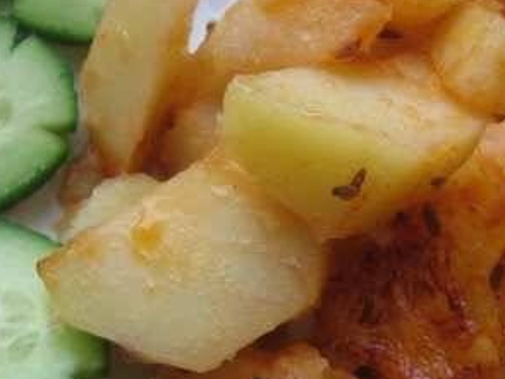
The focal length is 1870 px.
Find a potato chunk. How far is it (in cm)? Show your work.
Position in the image: (188, 271)
Endpoints: (50, 295), (318, 247)
Span in the image = sqrt((318 - 50)^2 + (295 - 247)^2) = 272 px
Actual span: about 4.4 cm
Depth = focal length * actual span / span in the image = 1870 * 4.4 / 272 = 30.2 cm
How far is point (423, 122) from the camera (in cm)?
30.5
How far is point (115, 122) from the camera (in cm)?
33.2
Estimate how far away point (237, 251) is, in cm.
30.2
